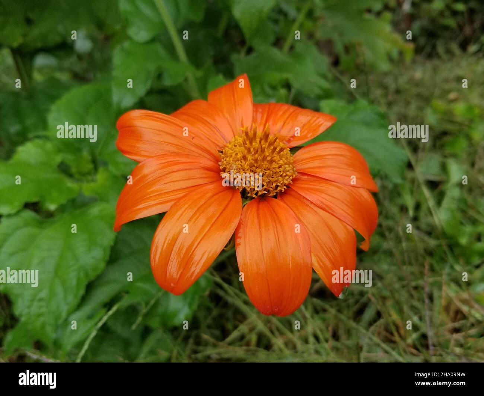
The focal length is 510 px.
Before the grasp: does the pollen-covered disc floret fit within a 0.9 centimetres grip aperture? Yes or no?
no
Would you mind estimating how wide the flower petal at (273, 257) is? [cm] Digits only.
1.7
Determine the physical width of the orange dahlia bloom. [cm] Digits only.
6.9
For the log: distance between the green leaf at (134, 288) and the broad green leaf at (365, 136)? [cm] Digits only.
9.4
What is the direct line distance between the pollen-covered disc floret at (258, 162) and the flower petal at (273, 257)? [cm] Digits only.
2.7
